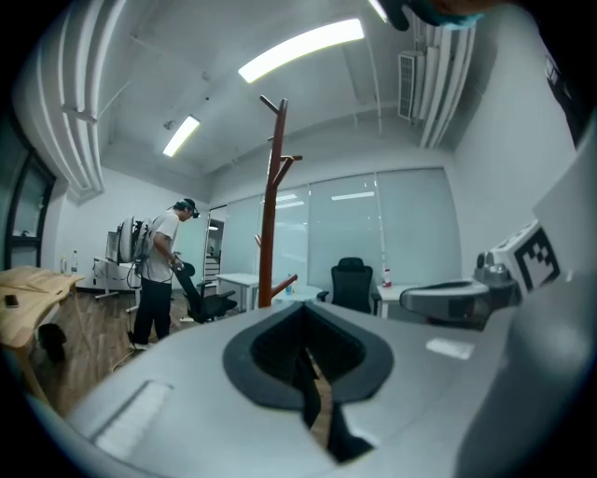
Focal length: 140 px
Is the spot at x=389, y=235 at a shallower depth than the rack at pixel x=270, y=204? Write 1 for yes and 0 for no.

0

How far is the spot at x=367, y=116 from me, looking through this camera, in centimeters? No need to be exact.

199 cm or so.

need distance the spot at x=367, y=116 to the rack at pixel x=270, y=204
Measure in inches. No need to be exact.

It's about 118 in.

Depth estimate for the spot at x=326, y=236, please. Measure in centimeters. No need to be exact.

The depth is 213 cm.

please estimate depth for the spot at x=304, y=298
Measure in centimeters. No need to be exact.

Depth: 137 cm.

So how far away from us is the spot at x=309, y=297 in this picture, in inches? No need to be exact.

About 56 in from the camera.

